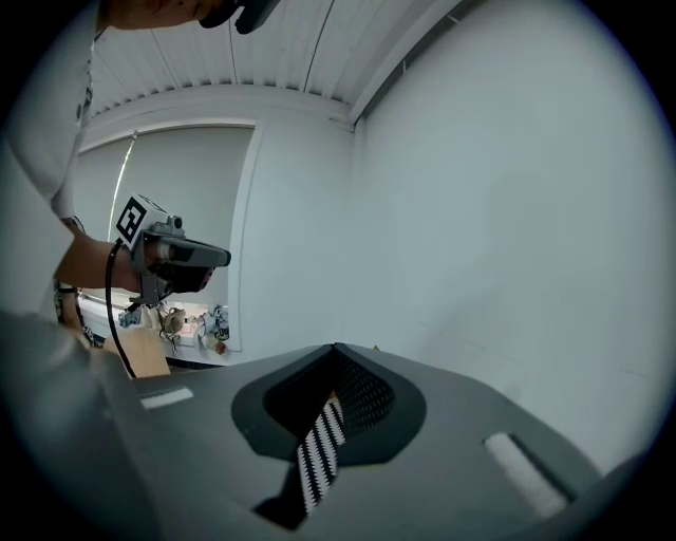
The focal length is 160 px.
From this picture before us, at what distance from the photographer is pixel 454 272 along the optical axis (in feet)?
1.813

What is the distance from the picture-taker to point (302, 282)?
137.4 cm

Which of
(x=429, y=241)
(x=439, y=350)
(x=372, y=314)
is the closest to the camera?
(x=439, y=350)

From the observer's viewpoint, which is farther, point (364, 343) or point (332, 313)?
point (332, 313)

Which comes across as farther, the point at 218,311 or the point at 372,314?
the point at 218,311

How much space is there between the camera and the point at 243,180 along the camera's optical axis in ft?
3.868

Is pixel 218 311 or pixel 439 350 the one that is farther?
pixel 218 311

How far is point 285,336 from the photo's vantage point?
135.6 centimetres

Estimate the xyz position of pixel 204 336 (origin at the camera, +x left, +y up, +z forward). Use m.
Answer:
(1.147, -0.588, 1.096)

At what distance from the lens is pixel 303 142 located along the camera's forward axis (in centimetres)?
130.9

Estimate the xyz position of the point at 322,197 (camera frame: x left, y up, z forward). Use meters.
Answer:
(0.120, 0.666, 1.386)

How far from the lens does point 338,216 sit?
143.6cm

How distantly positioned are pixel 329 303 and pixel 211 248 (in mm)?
1306

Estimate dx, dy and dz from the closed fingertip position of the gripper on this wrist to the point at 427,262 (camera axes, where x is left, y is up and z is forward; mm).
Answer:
(-439, 85, 583)

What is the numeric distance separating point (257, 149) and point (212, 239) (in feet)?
3.073

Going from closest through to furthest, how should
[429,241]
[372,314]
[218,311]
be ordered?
[429,241], [372,314], [218,311]

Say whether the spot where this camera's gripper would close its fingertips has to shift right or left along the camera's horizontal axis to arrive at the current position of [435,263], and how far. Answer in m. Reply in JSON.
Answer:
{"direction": "right", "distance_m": 0.455}

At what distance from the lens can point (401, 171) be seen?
87.6cm

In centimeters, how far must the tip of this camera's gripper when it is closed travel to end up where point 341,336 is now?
146.5

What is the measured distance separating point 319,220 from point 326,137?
926 mm

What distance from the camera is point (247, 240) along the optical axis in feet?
4.042

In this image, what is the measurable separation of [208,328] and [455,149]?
6.621ft

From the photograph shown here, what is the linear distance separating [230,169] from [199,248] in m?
1.658

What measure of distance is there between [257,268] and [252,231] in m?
0.316

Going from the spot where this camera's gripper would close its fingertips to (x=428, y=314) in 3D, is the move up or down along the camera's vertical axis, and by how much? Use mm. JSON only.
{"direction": "down", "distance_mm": 153}

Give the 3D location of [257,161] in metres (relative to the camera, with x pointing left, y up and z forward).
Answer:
(0.716, 0.989, 1.202)

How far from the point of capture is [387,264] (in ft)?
3.192
